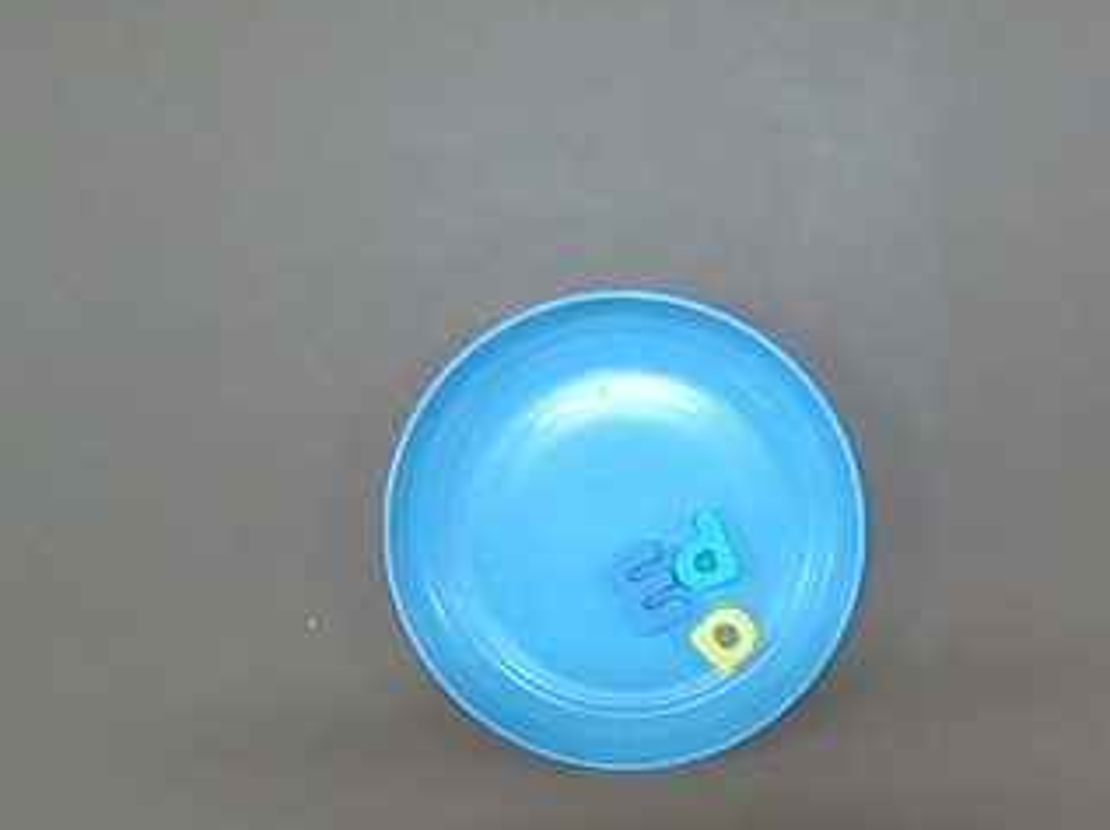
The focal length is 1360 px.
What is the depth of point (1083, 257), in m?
0.562
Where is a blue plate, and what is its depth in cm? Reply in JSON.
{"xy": [625, 492], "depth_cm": 57.0}
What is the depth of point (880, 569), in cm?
58.2
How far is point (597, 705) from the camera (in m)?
0.577
